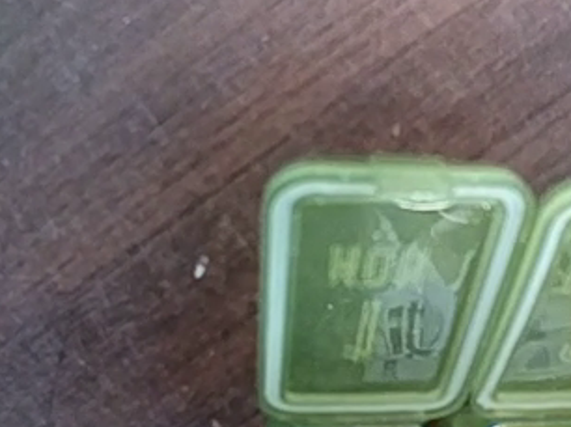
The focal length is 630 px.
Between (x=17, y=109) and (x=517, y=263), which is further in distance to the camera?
(x=17, y=109)

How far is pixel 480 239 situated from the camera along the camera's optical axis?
0.066 meters

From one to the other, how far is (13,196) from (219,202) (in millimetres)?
39

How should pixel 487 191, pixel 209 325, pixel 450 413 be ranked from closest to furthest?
pixel 487 191
pixel 450 413
pixel 209 325

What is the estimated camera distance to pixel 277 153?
110mm

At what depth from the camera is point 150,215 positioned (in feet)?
0.362

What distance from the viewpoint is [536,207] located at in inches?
2.51

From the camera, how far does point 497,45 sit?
4.36 inches

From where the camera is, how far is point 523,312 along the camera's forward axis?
0.235 feet

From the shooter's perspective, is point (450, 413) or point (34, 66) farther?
point (34, 66)

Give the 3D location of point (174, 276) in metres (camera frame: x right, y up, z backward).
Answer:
(-0.020, -0.011, -0.110)

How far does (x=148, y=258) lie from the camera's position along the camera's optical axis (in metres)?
0.110

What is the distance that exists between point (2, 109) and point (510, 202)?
0.094 m

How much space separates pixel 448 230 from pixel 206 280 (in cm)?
5.5

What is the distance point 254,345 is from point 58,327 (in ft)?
0.120

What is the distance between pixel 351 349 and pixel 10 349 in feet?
0.227

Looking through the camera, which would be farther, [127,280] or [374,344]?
[127,280]

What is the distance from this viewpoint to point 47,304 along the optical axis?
0.360 feet

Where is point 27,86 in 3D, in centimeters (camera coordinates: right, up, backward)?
(-4.9, 2.5, -11.2)

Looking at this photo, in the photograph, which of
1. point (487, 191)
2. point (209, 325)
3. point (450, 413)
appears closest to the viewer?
point (487, 191)

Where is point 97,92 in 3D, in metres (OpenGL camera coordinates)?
(-0.035, 0.023, -0.111)

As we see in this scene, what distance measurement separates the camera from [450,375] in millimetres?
80
